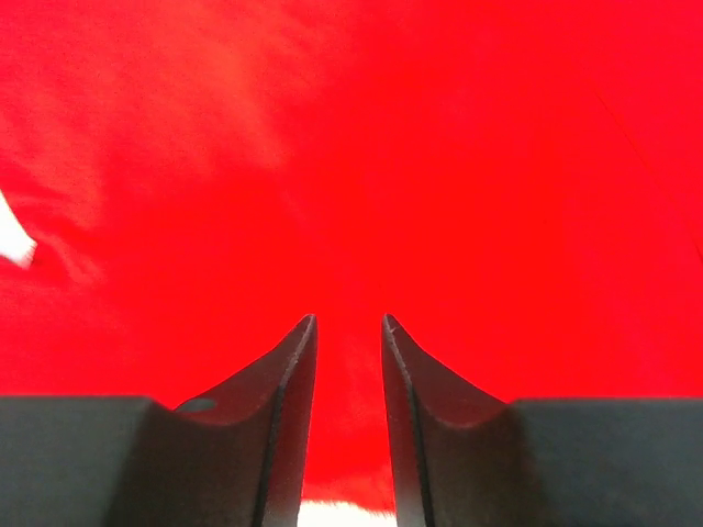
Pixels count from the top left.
Q1. Please say whether the red cloth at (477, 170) lies to the right of the robot's hand. Reply YES or NO.
A1. YES

Q2. What is the forward (approach-axis) distance from the jaw tips to the red cloth, in mm? Roughly is fine. Just the number.
A2. 73

